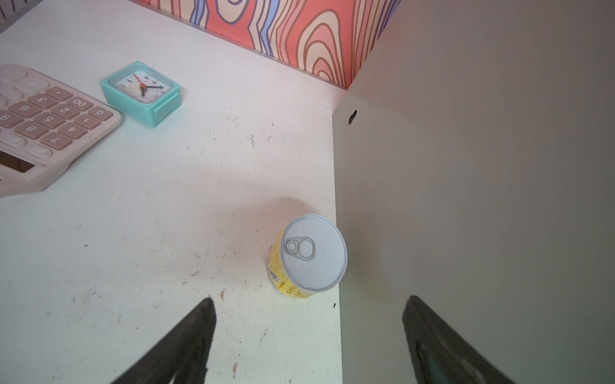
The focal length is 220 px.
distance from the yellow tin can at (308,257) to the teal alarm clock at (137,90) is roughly 28 centimetres
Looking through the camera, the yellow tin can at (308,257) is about 22 centimetres away.
